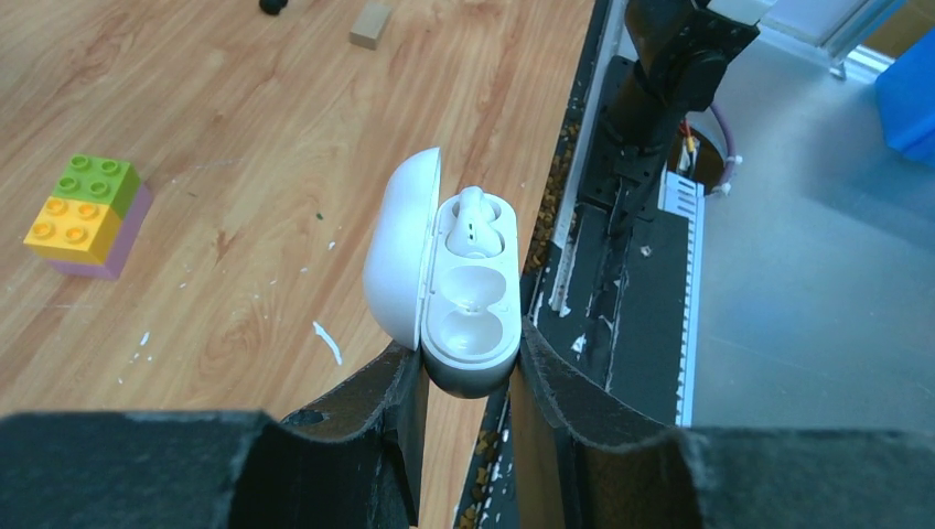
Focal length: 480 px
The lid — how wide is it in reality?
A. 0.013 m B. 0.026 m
A
